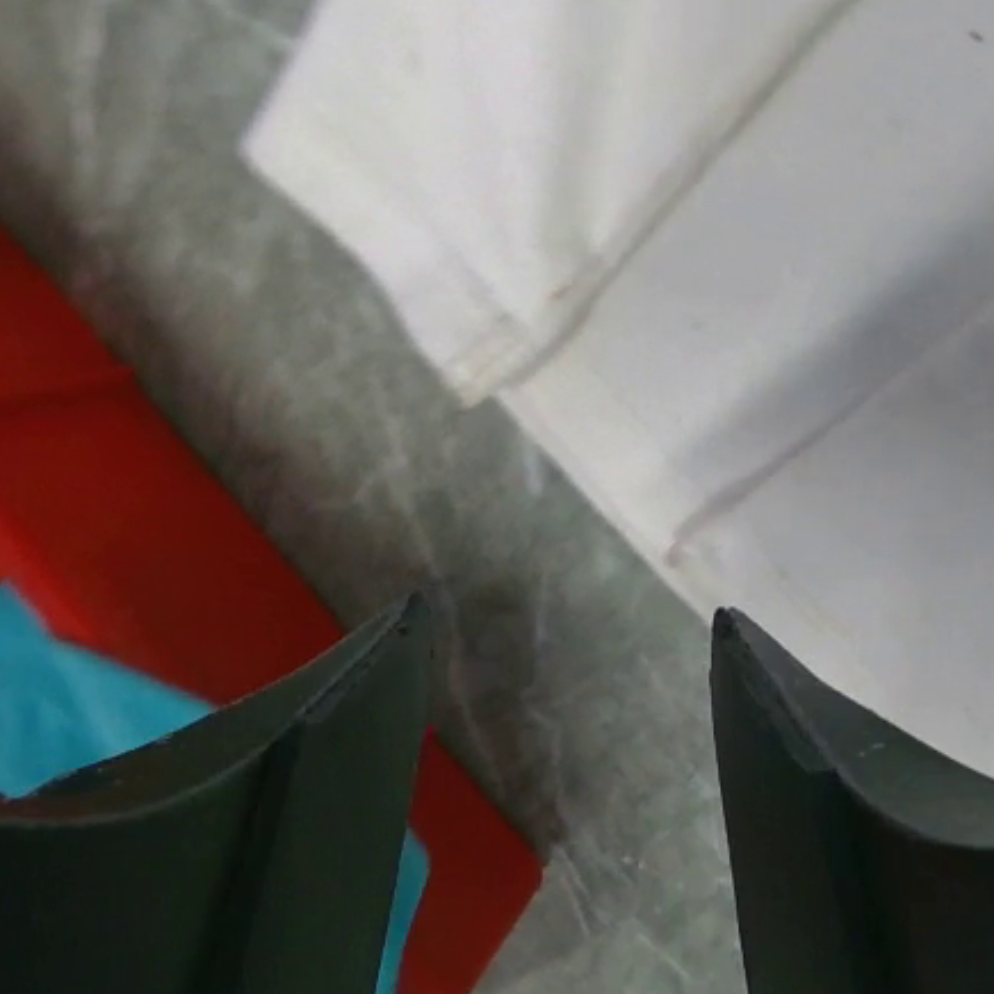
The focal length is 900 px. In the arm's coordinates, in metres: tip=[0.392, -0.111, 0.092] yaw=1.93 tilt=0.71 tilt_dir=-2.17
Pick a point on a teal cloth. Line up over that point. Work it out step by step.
Teal cloth: at (19, 707)
Where the gripper would land: (717, 510)
Offset right in the picture: about -0.224 m
Offset up in the picture: about -0.090 m
Picture right, in the arm's axes = (cos(yaw), sin(yaw)) = (cos(1.93), sin(1.93)) = (-0.352, 0.936)
Picture up, in the arm's axes = (-sin(yaw), cos(yaw)) = (-0.936, -0.352)
Move = offset right * picture right + offset up * picture up = -0.224 * (-0.352, 0.936) + (-0.090) * (-0.936, -0.352) = (0.163, -0.178) m
Target = tip + move = (0.392, -0.111) + (0.163, -0.178) = (0.555, -0.289) m
Distance to move = sqrt(0.163^2 + (-0.178)^2) = 0.241 m
Lined up already (within 0.02 m)? 0.241 >= 0.02, so no
